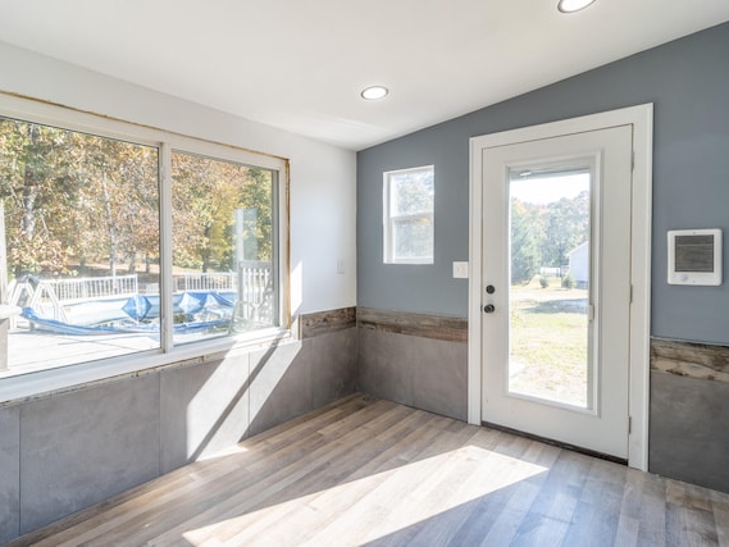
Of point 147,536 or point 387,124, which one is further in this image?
point 387,124

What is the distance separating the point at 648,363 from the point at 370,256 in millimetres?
2192

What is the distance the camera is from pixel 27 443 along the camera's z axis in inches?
75.2

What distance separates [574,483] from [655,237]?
1.52 metres

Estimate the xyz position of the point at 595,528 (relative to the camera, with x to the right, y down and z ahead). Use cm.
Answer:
(113, 124, 196)

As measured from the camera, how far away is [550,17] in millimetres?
1934

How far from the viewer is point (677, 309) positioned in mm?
2340

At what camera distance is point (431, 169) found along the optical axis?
332 cm

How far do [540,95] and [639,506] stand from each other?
255cm

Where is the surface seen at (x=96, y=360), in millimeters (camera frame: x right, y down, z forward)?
(-1485, 483, 2233)

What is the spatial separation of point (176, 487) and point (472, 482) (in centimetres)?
171

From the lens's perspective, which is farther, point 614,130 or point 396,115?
point 396,115

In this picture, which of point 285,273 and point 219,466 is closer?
point 219,466

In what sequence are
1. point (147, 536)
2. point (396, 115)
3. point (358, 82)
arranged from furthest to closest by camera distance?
point (396, 115) → point (358, 82) → point (147, 536)

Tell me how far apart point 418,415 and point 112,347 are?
2.26 metres

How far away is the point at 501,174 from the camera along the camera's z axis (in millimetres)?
2895

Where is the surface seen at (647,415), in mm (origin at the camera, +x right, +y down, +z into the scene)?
(1711, 859, 2427)

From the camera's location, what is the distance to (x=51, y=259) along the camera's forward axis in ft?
6.79

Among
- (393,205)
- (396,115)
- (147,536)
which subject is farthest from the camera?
(393,205)

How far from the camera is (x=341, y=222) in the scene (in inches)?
143

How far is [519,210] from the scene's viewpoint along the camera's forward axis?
9.33 ft

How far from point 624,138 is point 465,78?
103 cm

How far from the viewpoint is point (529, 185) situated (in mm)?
2808
